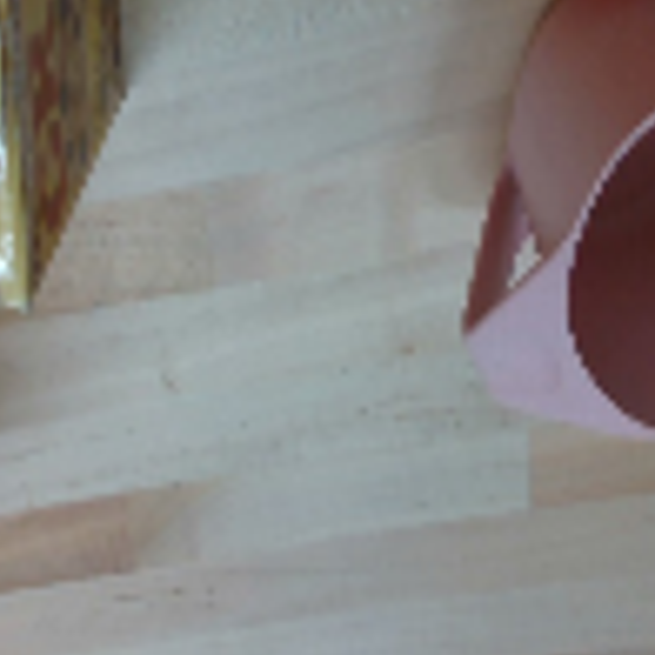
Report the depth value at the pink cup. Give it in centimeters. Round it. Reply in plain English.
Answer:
That's 31 centimeters.
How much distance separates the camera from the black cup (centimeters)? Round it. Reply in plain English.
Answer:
I can't tell, because I don't see any black cup.
